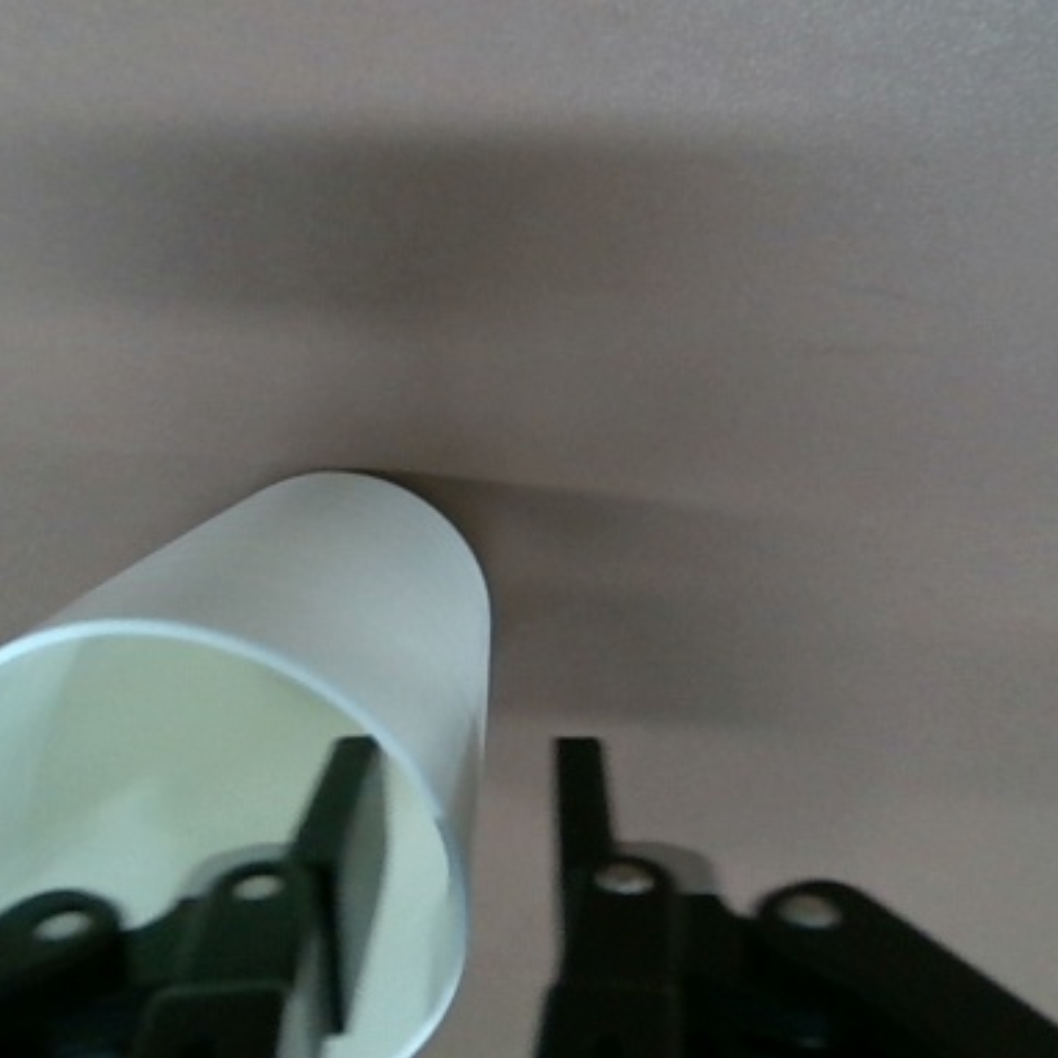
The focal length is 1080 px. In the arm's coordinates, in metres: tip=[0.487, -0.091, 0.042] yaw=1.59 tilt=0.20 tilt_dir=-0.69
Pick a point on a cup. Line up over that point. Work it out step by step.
Cup: pixel (139, 743)
Spot straight below the gripper: (467, 793)
Error right in the image ≈ -0.060 m
Error up in the image ≈ -0.003 m
Image right, in the arm's axes = (cos(yaw), sin(yaw)) = (cos(1.59), sin(1.59)) = (-0.019, 1.000)
Image up, in the arm's axes = (-sin(yaw), cos(yaw)) = (-1.000, -0.019)
Move = error right · image right + error up · image up = -0.060 · (-0.019, 1.000) + (-0.003) · (-1.000, -0.019) = (0.004, -0.060) m
Goal = tip + move = (0.487, -0.091) + (0.004, -0.060) = (0.491, -0.151) m
Distance to move = √(0.004² + (-0.060)²) = 0.060 m
Lined up before moving (within 0.02 m)? 0.060 ≥ 0.02, so no
